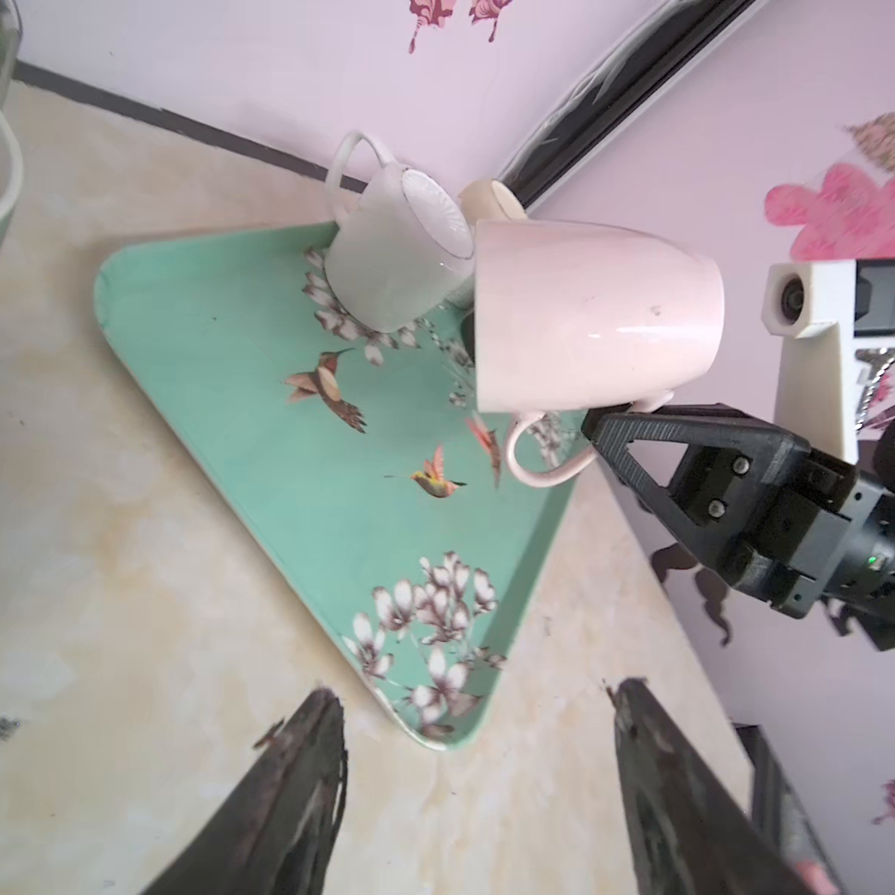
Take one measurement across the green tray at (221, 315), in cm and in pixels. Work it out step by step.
Real span: about 31.0 cm
Edge pixels: (213, 236), (515, 635)
Span in the image = sqrt((515 - 213)^2 + (635 - 236)^2) = 500 px
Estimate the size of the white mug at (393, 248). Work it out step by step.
Real span: about 13.1 cm
Edge pixels: (325, 180), (443, 298)
Span in the image = sqrt((443 - 325)^2 + (298 - 180)^2) = 167 px
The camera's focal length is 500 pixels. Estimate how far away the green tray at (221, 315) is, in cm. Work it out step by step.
Distance = focal length * real span / span in the image = 500 * 31.0 / 500 = 31.0 cm
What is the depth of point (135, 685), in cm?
19.6
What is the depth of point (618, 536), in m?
0.590
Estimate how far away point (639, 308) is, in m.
0.202
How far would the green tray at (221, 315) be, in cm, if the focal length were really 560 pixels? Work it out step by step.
Distance = focal length * real span / span in the image = 560 * 31.0 / 500 = 34.7 cm
